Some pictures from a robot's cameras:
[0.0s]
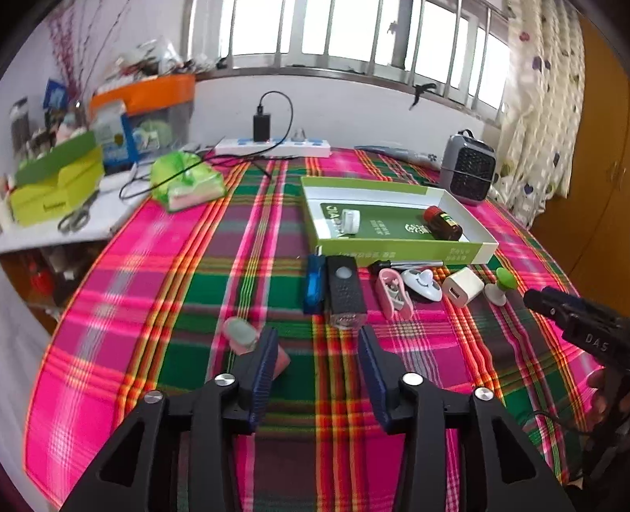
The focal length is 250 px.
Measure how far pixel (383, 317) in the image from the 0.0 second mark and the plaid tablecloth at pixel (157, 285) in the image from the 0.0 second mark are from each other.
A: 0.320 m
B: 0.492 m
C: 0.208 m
C: 0.208 m
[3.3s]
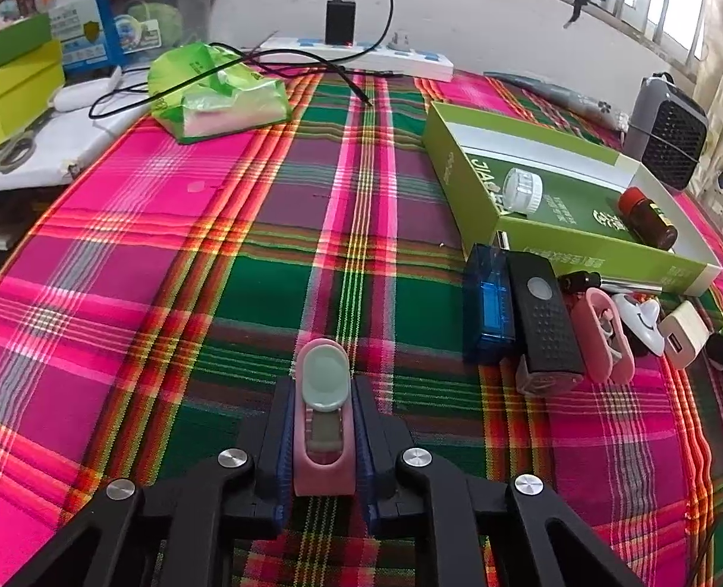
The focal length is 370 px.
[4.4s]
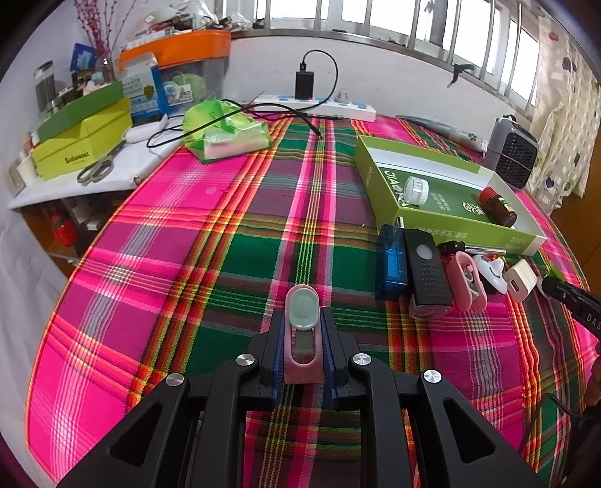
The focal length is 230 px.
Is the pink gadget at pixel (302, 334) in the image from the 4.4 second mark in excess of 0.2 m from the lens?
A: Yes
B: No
B: No
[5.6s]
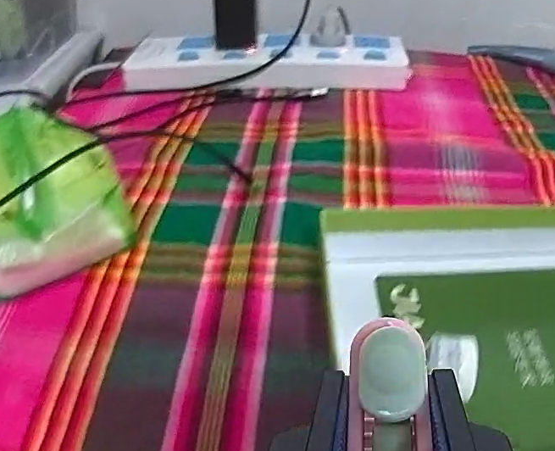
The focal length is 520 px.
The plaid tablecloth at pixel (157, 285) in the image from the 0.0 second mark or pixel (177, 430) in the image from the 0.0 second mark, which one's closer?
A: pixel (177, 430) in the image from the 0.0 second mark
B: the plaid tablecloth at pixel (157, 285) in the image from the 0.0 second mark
A: pixel (177, 430) in the image from the 0.0 second mark
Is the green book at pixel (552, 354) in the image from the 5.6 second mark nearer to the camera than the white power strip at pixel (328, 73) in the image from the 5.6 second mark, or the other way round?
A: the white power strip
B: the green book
B: the green book
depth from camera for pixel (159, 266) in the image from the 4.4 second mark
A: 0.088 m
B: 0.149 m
B: 0.149 m
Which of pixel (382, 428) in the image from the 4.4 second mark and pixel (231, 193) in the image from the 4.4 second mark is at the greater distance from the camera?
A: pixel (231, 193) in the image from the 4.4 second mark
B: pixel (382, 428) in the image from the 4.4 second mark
A: pixel (231, 193) in the image from the 4.4 second mark
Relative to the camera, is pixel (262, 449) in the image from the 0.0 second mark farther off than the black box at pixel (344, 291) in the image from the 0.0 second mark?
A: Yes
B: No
B: No
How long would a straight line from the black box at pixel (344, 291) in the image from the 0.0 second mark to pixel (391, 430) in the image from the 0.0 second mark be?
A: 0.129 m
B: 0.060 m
A: 0.129 m
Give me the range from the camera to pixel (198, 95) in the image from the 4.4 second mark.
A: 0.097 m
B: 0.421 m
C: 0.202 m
B: 0.421 m
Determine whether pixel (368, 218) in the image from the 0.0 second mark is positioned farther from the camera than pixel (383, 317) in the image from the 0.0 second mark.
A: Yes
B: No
A: Yes
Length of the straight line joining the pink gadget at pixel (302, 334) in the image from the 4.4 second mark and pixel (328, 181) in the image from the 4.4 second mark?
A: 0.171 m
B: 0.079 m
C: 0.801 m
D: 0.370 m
A: 0.171 m
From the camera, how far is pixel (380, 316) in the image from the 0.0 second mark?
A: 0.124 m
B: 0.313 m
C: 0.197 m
C: 0.197 m
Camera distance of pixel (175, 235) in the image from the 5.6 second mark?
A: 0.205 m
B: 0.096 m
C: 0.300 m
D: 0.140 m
C: 0.300 m
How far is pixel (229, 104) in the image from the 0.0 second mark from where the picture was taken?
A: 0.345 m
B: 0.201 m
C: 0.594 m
C: 0.594 m
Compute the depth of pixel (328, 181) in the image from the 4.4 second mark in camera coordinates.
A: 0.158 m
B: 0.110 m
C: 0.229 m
C: 0.229 m
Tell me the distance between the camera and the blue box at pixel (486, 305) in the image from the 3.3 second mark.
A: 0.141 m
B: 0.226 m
A: 0.141 m
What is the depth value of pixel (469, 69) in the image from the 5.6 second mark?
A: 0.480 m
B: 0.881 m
A: 0.480 m
